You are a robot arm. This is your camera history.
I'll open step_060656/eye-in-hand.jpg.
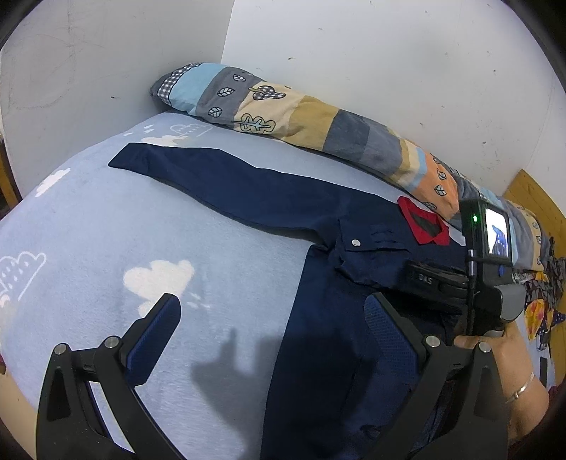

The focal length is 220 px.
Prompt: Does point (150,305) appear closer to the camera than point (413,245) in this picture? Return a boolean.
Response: True

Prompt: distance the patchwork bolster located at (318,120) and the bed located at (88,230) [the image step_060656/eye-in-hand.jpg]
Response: Approximately 57.9 centimeters

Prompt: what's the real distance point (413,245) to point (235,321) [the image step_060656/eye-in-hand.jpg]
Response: Approximately 37.3 centimeters

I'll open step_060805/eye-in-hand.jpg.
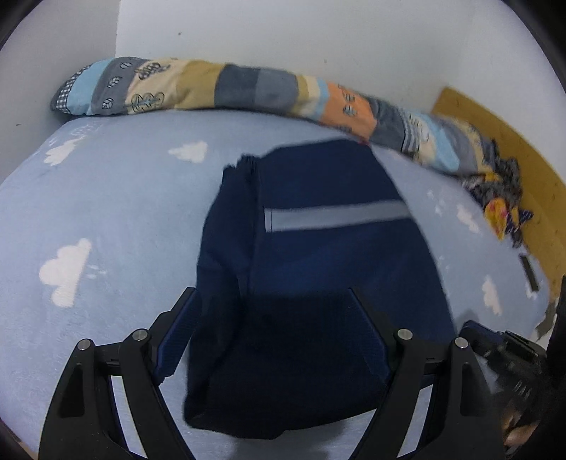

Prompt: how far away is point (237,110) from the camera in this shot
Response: Approximately 54.6 centimeters

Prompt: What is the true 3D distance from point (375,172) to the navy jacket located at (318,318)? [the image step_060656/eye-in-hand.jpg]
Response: Approximately 48.7 centimeters

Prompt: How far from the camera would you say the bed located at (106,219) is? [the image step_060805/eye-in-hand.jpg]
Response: Approximately 22.3 centimeters

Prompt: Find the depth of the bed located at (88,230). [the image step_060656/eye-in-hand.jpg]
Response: Approximately 24.5 centimeters

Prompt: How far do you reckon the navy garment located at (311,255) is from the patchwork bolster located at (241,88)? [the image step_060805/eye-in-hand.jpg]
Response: Approximately 50.9 centimeters

